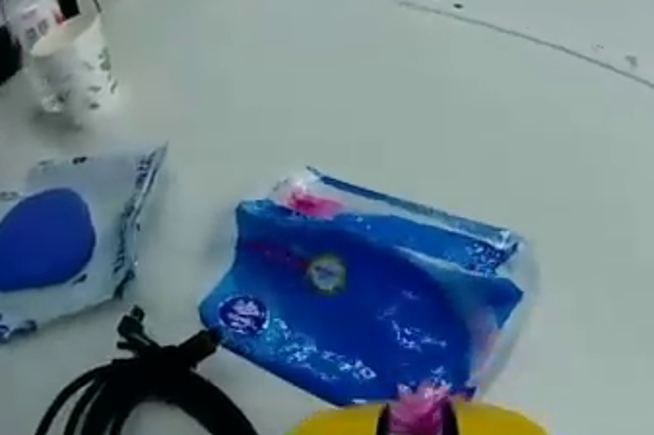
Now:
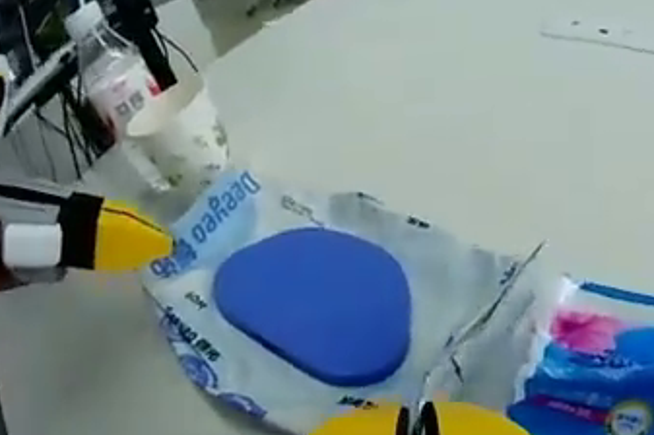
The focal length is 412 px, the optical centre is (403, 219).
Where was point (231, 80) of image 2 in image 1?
[129, 18]
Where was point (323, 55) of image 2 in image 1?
[208, 4]
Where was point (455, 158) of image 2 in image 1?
[288, 94]
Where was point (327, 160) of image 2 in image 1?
[187, 90]
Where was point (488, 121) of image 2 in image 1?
[325, 68]
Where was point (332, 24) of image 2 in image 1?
out of view
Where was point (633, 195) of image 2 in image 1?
[432, 134]
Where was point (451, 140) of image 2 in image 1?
[290, 81]
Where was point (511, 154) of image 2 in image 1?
[336, 94]
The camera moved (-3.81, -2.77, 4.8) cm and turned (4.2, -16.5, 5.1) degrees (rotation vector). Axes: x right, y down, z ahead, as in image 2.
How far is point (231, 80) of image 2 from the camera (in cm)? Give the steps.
Match in image 1: (129, 18)
Lens distortion: too large to triangulate
Estimated depth ≈ 45.3 cm
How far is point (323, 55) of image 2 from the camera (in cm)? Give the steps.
Match in image 1: (208, 4)
Lens distortion: too large to triangulate
Estimated depth ≈ 42.8 cm
